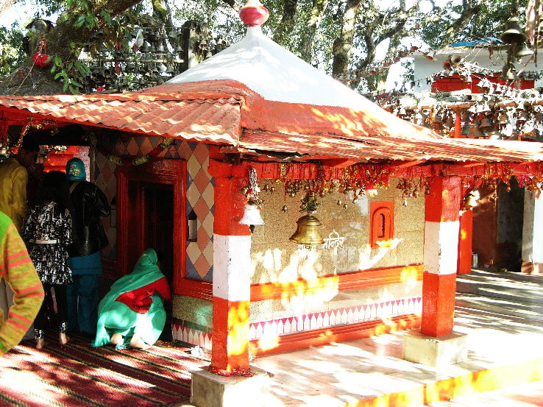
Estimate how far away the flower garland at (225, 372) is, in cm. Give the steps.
Opposite edges: (206, 369), (254, 372)
Real size ≈ 32.9 cm
Apparent size = sqrt((254 - 206)^2 + (372 - 369)^2) = 48 px
Focal length ≈ 970 px
Depth = focal length * real size / apparent size = 970 * 32.9 / 48 = 664.9 cm
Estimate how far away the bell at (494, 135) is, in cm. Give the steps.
Opposite edges: (486, 137), (502, 137)
Real size ≈ 21.0 cm
Apparent size = 502 - 486 = 16 px
Depth = focal length * real size / apparent size = 970 * 21.0 / 16 = 1273.1 cm
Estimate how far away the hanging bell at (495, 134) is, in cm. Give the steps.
Opposite edges: (486, 137), (502, 137)
Real size ≈ 21.0 cm
Apparent size = 502 - 486 = 16 px
Depth = focal length * real size / apparent size = 970 * 21.0 / 16 = 1273.1 cm
